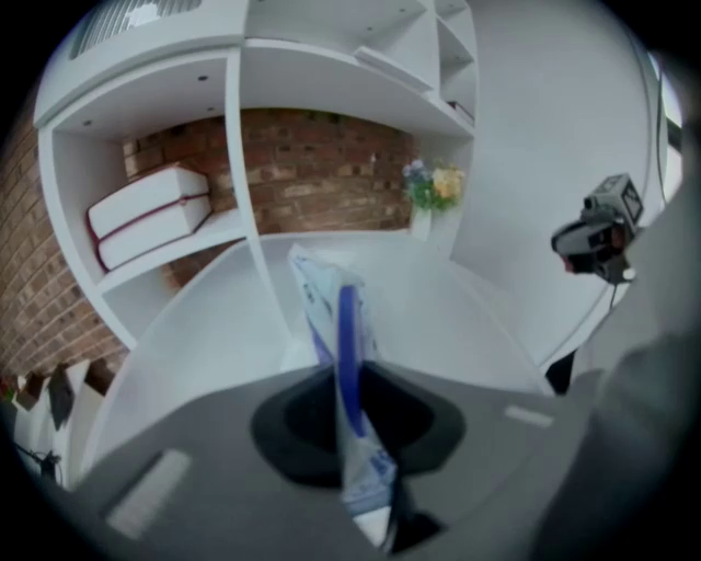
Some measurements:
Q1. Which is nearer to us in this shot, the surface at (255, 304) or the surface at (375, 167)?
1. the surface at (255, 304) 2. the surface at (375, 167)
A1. 1

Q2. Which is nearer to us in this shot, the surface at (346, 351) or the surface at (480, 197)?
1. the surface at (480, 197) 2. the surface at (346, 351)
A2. 2

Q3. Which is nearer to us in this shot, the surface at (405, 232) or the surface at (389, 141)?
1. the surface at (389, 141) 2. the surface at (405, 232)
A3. 1

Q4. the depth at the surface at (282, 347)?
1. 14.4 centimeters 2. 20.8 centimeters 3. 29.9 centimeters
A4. 3

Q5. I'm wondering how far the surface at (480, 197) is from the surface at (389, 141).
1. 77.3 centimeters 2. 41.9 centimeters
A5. 2

